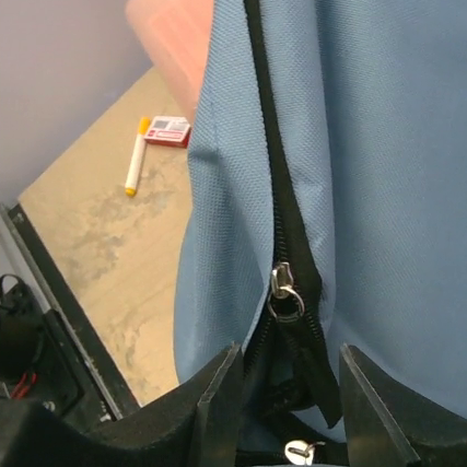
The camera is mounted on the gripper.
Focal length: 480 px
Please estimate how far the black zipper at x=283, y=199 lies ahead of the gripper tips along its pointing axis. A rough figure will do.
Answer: 3 centimeters
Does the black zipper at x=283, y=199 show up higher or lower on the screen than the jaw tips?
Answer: Higher
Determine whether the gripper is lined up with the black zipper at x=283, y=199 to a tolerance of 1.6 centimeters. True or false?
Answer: False
